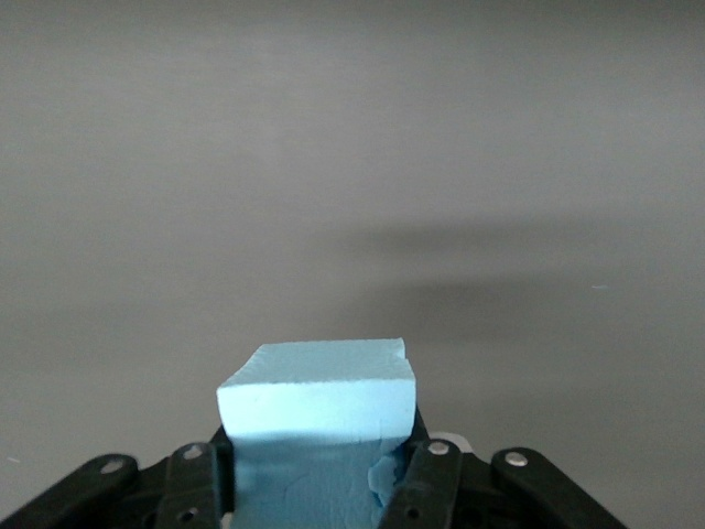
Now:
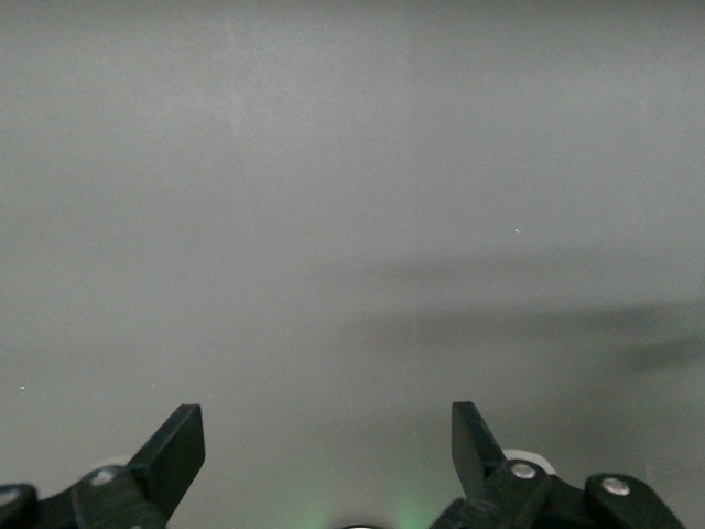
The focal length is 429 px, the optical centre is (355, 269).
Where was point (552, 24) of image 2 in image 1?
[660, 42]
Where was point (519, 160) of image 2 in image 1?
[606, 206]
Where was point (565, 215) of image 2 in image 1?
[657, 270]
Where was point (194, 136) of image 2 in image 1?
[214, 174]
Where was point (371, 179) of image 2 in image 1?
[428, 227]
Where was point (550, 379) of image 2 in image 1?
[624, 453]
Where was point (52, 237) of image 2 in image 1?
[43, 291]
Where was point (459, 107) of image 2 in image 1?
[539, 143]
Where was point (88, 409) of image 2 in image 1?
hidden
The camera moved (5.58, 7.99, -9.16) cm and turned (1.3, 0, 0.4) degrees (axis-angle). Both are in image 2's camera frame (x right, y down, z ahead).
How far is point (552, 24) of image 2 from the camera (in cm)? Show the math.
Match in image 1: (660, 42)
Lens distortion: small
With the camera's turn undone = (660, 42) rotated by (-1.3, 0, -0.4) degrees = (655, 52)
Disparity in x = 655 − 552 = 103 px
Pixels from centre = 655 − 355 = 300 px
Depth = (focal length × move right − pixels from centre × move ahead) ÷ disparity = (429 × 5.58 − 300 × (-9.16)) ÷ 103 = (2393.82 − (-2748)) ÷ 103 = 5141.82 ÷ 103 = 49.9 cm
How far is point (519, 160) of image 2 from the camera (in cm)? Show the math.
Match in image 1: (606, 206)
Lens distortion: small
With the camera's turn undone = (606, 206) rotated by (-1.3, 0, -0.4) degrees = (605, 214)
Disparity in x = 605 − 519 = 86 px
Pixels from centre = 605 − 355 = 250 px
Depth = (focal length × move right − pixels from centre × move ahead) ÷ disparity = (429 × 5.58 − 250 × (-9.16)) ÷ 86 = (2393.82 − (-2290)) ÷ 86 = 4683.82 ÷ 86 = 54.5 cm
